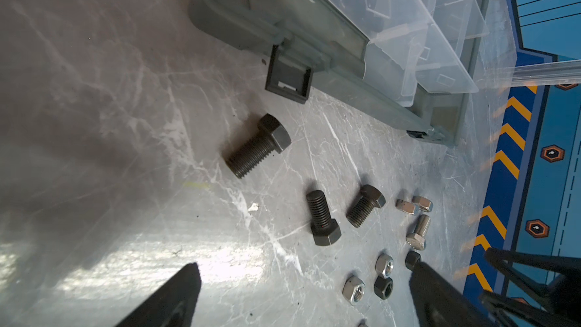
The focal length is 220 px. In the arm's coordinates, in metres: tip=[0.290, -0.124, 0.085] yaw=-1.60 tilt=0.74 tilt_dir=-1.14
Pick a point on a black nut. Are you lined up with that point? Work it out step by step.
Black nut: pixel (383, 287)
Spot straight below the gripper: (234, 215)
Gap right in the image ~ 0.181 m
Gap up in the image ~ -0.139 m
Image right, in the arm's axes = (cos(yaw), sin(yaw)) = (cos(-1.60), sin(-1.60)) = (-0.029, -1.000)
Image up, in the arm's axes = (-sin(yaw), cos(yaw)) = (1.000, -0.029)
Move = gap right * image right + gap up * image up = 0.181 * (-0.029, -1.000) + (-0.139) * (1.000, -0.029) = (-0.144, -0.177) m
Target = tip + move = (0.290, -0.124) + (-0.144, -0.177) = (0.146, -0.301) m
Length of the move = sqrt((-0.144)**2 + (-0.177)**2) = 0.228 m
Lined up (within 0.02 m)? 0.228 >= 0.02, so no
